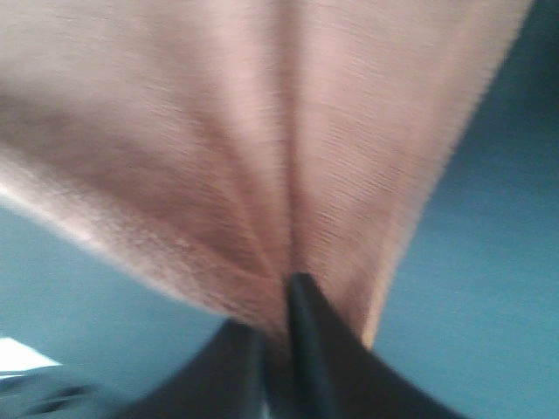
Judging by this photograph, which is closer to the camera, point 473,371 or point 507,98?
point 507,98

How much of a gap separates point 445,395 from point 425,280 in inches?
2.77

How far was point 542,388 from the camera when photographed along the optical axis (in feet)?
0.702

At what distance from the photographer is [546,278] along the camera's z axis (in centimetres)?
19.2

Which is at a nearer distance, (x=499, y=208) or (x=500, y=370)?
(x=499, y=208)

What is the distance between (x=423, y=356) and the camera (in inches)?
8.73

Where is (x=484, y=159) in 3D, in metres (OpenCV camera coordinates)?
(0.083, -0.014, 0.178)

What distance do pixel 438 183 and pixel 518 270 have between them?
5.4 cm

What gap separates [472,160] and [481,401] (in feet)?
0.425

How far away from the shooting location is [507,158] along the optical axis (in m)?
0.176

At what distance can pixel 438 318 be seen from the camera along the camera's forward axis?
0.211 meters

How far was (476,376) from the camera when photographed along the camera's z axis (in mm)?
219

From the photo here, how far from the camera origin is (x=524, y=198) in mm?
181

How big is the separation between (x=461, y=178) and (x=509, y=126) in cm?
2.7

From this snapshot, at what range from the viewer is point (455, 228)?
192 mm

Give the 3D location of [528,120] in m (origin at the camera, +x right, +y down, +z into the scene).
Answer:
(0.095, -0.028, 0.169)

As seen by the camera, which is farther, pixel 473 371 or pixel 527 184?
pixel 473 371

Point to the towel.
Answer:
(263, 114)
